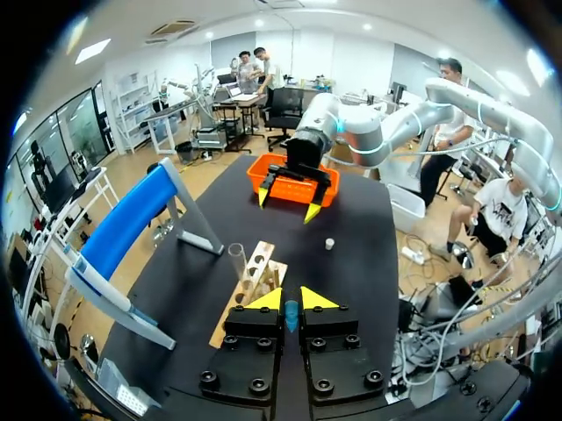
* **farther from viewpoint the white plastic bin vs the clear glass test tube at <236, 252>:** The white plastic bin
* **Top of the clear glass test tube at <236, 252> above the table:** 21 cm
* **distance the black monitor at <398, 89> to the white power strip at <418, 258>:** 444 cm
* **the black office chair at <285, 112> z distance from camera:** 249 cm
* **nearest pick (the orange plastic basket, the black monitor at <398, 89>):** The orange plastic basket
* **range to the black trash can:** 219 cm
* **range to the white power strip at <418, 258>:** 132 cm
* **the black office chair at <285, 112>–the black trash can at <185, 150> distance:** 157 cm
